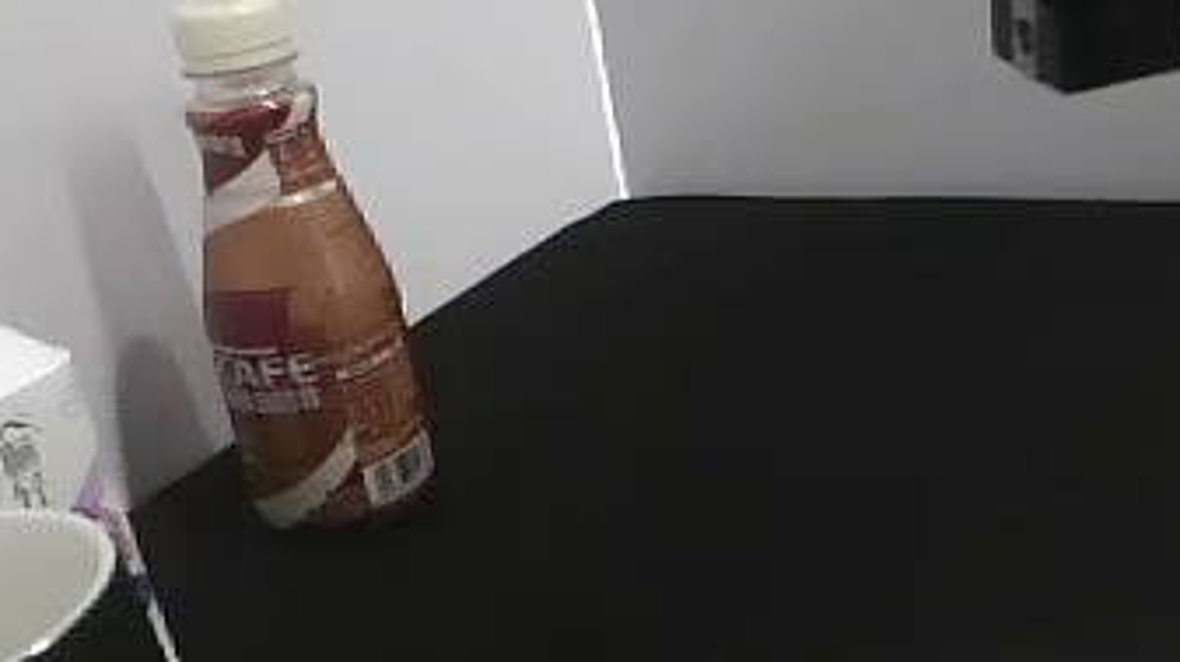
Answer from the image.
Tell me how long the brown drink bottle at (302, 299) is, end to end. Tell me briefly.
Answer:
About 6.1 inches, I think.
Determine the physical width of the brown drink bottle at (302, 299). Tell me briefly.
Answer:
Best guess: 1.9 inches.
